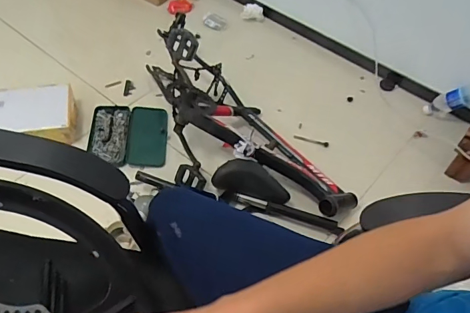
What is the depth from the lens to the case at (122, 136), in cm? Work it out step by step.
Opposite edges: (88, 136), (167, 136)
Physical span across the view ≈ 25.6 cm
Span in pixels = 167 - 88 = 79 px
Focal length ≈ 410 px
Depth = focal length * physical span / span in pixels = 410 * 25.6 / 79 = 132.9 cm
